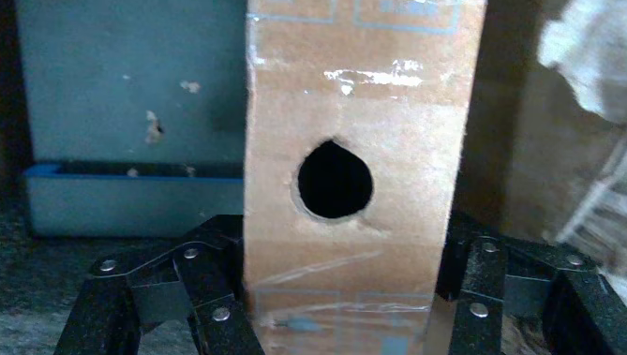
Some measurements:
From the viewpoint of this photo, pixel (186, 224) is 271 mm away.
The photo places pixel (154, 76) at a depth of 254 mm.
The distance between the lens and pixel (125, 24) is 244 mm.
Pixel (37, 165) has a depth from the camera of 260 mm.
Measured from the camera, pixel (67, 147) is 259 mm away.
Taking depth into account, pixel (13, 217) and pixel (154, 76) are 133 mm apart.
